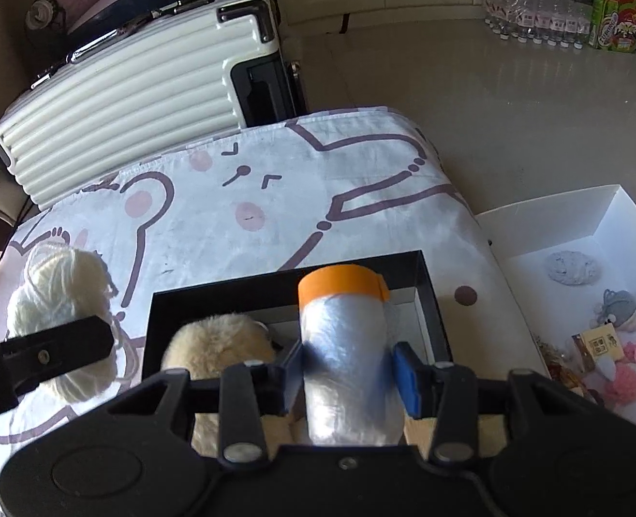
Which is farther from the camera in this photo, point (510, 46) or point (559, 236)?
point (510, 46)

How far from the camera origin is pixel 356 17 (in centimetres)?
107.7

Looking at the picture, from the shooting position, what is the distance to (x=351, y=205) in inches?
13.61

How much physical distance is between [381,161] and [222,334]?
26.2 centimetres

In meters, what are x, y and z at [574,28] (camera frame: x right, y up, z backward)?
(0.904, 0.827, -0.797)

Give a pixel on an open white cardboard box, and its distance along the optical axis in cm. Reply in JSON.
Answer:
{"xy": [634, 235], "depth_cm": 33.3}

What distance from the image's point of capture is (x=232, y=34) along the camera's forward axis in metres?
0.352

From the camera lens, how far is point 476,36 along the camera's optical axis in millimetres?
968

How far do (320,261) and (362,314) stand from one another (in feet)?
0.629

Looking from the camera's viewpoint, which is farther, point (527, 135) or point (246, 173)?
point (527, 135)

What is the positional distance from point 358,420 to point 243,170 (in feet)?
1.176

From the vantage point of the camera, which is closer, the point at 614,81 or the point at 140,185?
the point at 140,185

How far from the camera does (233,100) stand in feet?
1.401

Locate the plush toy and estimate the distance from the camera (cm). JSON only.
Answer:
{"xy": [218, 346], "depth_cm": 20.7}

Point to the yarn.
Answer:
[61,307]

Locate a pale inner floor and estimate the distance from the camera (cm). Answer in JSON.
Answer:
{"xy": [406, 318], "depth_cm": 25.9}

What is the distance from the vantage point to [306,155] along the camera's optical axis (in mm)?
404

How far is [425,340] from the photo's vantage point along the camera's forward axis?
242 millimetres

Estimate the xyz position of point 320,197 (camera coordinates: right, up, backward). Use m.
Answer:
(0.002, 0.064, -0.361)

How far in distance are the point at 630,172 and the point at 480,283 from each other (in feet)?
1.946

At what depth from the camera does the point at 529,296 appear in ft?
1.319
